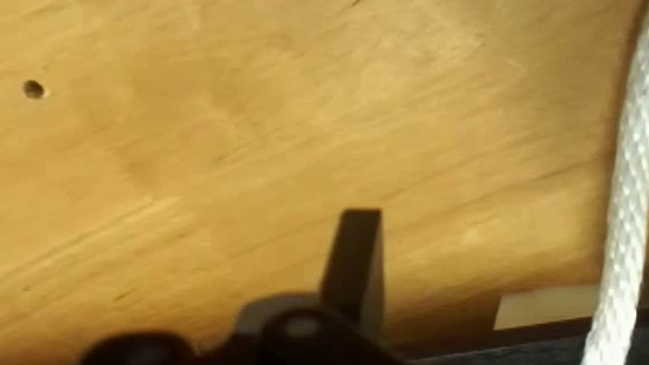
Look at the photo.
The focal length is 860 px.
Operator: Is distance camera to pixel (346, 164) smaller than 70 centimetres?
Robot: Yes
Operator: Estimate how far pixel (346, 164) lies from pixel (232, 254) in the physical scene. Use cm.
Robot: Around 7.7 centimetres
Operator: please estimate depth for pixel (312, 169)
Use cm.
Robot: Around 40.7 centimetres
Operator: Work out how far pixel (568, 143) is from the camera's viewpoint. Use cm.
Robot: Around 38.0 centimetres
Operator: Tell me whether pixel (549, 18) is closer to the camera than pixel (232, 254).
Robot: Yes
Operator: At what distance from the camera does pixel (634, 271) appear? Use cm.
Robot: Around 36.8 centimetres
